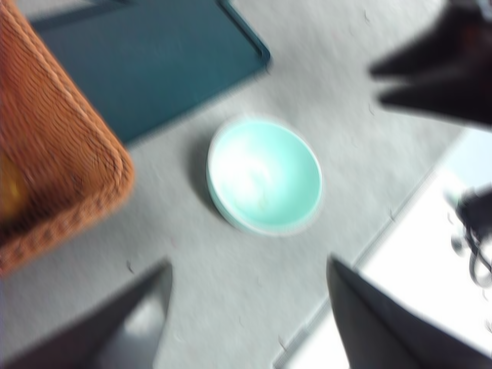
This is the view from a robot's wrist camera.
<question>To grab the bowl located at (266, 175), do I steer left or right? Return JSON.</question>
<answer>{"result": "right"}</answer>
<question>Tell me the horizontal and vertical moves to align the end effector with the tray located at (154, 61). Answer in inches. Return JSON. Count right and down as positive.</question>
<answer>{"right_in": -4.4, "down_in": -2.5}</answer>
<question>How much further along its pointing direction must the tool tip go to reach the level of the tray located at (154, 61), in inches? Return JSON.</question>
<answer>{"result_in": 12.4}</answer>
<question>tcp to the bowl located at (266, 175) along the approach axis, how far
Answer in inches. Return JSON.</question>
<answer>{"result_in": 10.8}</answer>
